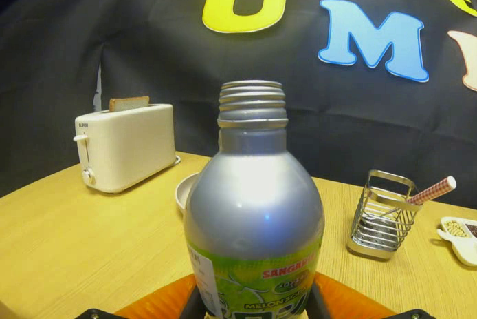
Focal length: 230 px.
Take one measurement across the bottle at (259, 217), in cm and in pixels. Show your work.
True span ≈ 5.6 cm
Endpoints: (186, 233), (322, 205)
Span in pixels = sqrt((322 - 186)^2 + (233 - 205)^2) = 139 px
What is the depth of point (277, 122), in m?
0.083
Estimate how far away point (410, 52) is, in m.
0.400
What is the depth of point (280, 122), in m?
0.083
